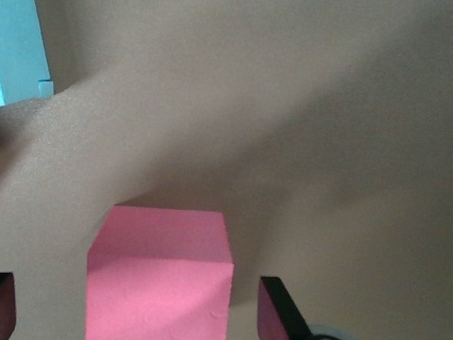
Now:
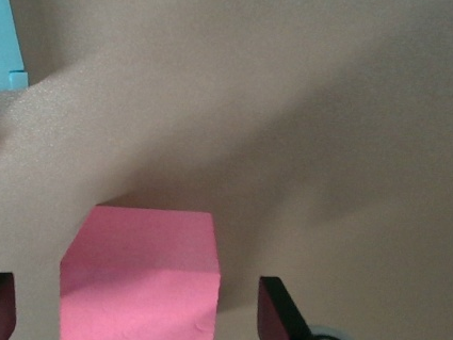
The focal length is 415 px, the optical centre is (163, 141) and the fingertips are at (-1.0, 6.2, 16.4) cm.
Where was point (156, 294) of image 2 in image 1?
[174, 283]
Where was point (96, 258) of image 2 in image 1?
[116, 253]
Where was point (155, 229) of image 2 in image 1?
[171, 227]
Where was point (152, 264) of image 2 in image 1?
[170, 257]
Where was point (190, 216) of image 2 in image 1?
[203, 215]
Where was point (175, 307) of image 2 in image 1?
[191, 295]
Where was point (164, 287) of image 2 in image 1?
[181, 276]
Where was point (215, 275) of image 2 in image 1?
[229, 265]
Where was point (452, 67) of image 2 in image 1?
[444, 77]
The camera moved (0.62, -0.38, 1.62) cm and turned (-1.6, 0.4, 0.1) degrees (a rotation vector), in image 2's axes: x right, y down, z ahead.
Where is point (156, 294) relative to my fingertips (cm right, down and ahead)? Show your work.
Match in image 1: (174, 283)
Lens distortion: small
Corrected for the turn = (174, 283) rotated by (1.6, -0.4, -0.1) degrees = (171, 270)
Parallax in y = 270 - 294 = -24 px
Pixels from centre = 270 - 141 = 129 px
Depth = (focal length × move down - pixels from centre × move ahead) / parallax = (415 × (-0.38) - 129 × 1.62) / (-24) = (-157.7 - 208.98) / (-24) = -366.68 / (-24) = 15.3 cm
Right of the camera = (x - centre x) × depth / focal length = (156 - 163) × 15.3 / 415 = -0.3 cm
Down from the camera = (y - centre y) × depth / focal length = (294 - 141) × 15.3 / 415 = 5.6 cm
Offset = (right, down, depth) - fingertips = (-0.3, 5.6, 15.3) - (-1.0, 6.2, 16.4) = (0.7, -0.6, -1.1) cm
If I closed now, would that point be between the fingertips? yes
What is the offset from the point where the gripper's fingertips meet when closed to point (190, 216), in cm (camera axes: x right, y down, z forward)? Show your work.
Match in image 1: (203, 215)
Lens distortion: small
Corrected for the turn = (203, 215) rotated by (1.6, -0.4, -0.1) degrees = (200, 203)
Parallax in y = 203 - 216 = -13 px
Pixels from centre = 203 - 141 = 62 px
Depth = (focal length × move down - pixels from centre × move ahead) / parallax = (415 × (-0.38) - 62 × 1.62) / (-13) = (-157.7 - 100.44) / (-13) = -258.14 / (-13) = 19.9 cm
Right of the camera = (x - centre x) × depth / focal length = (190 - 163) × 19.9 / 415 = 1.3 cm
Down from the camera = (y - centre y) × depth / focal length = (216 - 141) × 19.9 / 415 = 3.6 cm
Offset = (right, down, depth) - fingertips = (1.3, 3.6, 19.9) - (-1.0, 6.2, 16.4) = (2.3, -2.6, 3.5) cm
If I closed now, would that point be between the fingertips? no
